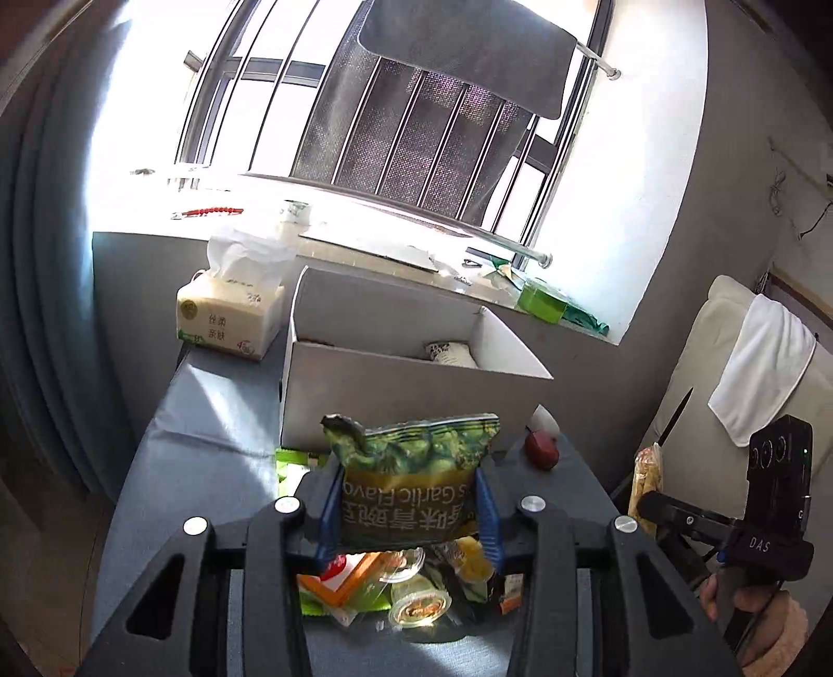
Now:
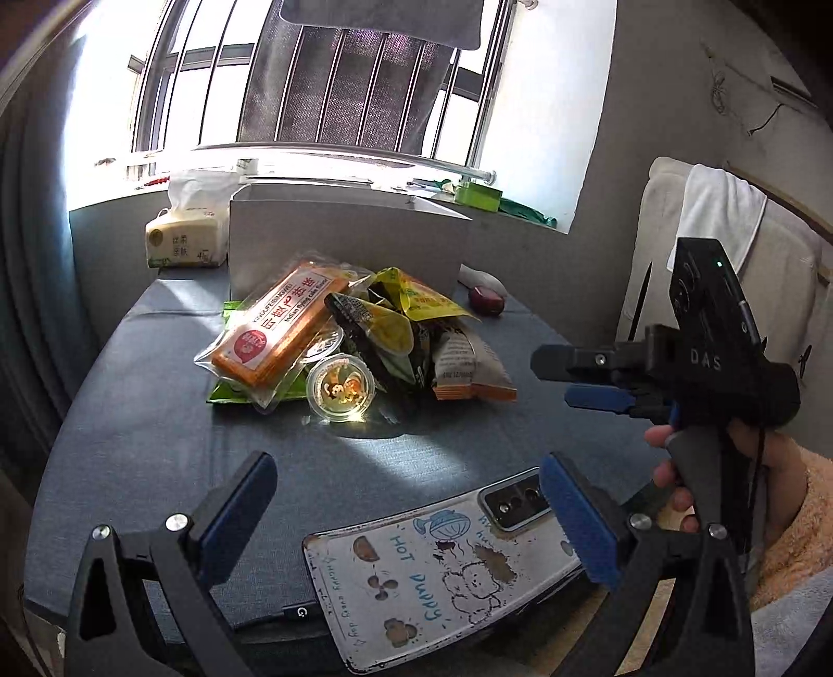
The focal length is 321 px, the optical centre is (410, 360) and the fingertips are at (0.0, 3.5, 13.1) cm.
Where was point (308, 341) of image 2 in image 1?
[388, 559]
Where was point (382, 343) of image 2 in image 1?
[467, 578]
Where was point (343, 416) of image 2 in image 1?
[415, 623]
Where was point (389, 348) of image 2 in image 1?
[472, 580]
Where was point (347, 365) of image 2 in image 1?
[431, 597]
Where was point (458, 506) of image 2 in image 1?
out of view
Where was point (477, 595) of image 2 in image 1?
out of view
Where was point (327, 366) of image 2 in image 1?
[413, 599]
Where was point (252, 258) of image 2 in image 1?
[308, 397]
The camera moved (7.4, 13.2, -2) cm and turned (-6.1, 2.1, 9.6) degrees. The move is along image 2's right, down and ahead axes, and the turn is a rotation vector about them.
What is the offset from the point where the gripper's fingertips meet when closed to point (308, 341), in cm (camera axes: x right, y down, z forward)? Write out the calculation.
In image 1: (388, 559)
Lens distortion: too large to triangulate
Estimated depth ≈ 22.6 cm
Right of the camera ≈ -7.5 cm
Down from the camera ≈ -1.4 cm
Offset = (right, down, depth) − fingertips = (-7.5, -1.4, 22.6) − (0.0, 3.5, 13.1) = (-7.5, -4.9, 9.5) cm
Would the fingertips close on that exact spot? no
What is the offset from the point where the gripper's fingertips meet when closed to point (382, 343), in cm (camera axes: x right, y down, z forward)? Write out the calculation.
In image 1: (467, 578)
Lens distortion: too large to triangulate
Estimated depth ≈ 21.7 cm
Right of the camera = (x − centre x) × depth / focal length = (382 − 410) × 21.7 / 321 = -1.9 cm
Down from the camera = (y − centre y) × depth / focal length = (343 − 360) × 21.7 / 321 = -1.1 cm
Offset = (right, down, depth) − fingertips = (-1.9, -1.1, 21.7) − (0.0, 3.5, 13.1) = (-1.9, -4.6, 8.6) cm
Would the fingertips close on that exact spot? no
